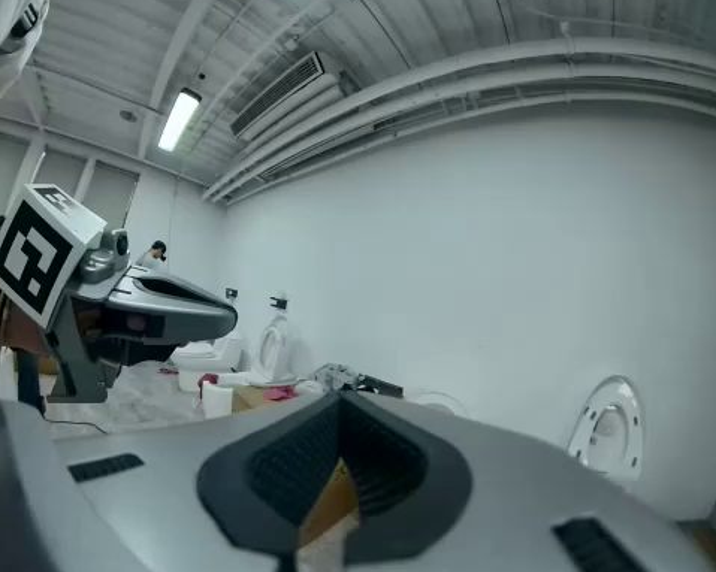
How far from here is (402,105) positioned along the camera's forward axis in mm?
1276

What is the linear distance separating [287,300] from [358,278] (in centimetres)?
86.5

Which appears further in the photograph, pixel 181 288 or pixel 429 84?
pixel 429 84

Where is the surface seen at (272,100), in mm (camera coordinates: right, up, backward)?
(-679, 1544, -1468)

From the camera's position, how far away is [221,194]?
314.7 cm

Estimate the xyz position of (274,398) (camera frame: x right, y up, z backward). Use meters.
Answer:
(-0.423, -0.581, -1.040)

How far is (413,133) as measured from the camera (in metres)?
1.604

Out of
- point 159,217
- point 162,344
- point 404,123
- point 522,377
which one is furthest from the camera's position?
point 159,217

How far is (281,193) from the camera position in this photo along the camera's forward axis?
2589 millimetres

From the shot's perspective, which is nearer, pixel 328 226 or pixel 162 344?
pixel 162 344

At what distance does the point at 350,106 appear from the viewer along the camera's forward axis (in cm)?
136.8

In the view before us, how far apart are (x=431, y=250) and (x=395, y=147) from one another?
0.974 m

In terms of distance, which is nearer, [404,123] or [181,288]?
[181,288]

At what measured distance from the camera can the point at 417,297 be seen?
1415 mm

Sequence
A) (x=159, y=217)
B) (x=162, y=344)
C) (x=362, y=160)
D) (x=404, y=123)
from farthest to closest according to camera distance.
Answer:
(x=159, y=217) > (x=362, y=160) > (x=404, y=123) > (x=162, y=344)

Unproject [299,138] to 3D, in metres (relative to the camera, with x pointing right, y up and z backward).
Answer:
(-0.538, 1.420, -1.875)

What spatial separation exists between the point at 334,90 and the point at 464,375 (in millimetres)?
2101

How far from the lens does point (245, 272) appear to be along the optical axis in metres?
2.801

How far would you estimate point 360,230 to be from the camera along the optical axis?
1.764 meters

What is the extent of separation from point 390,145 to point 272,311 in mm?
1973

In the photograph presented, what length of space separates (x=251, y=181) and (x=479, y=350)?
11.718 ft

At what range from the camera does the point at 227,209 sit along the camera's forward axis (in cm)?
365.7

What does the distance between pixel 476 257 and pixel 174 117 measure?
111.15 inches
